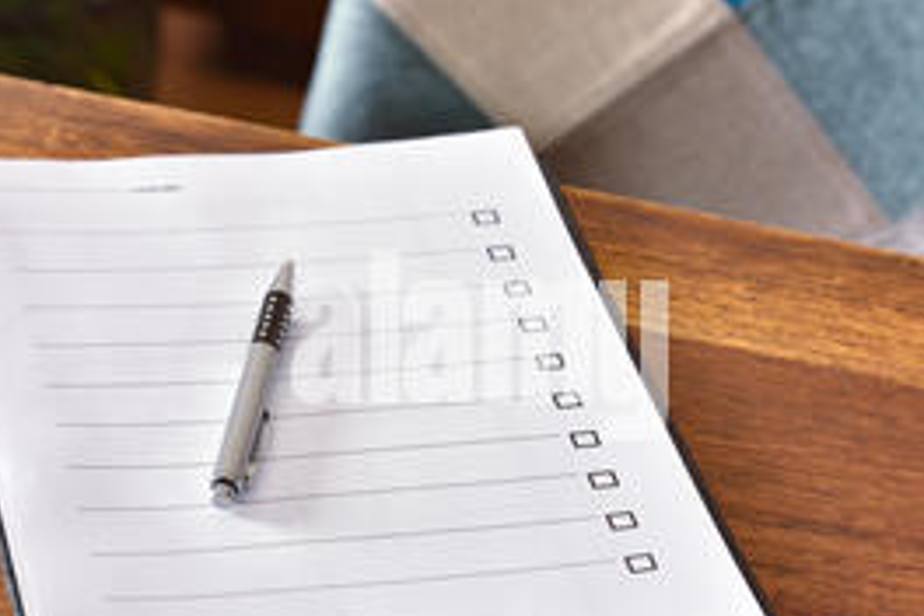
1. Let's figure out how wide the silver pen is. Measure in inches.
approximately 0.4in
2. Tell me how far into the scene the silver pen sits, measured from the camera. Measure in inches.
approximately 41.0in
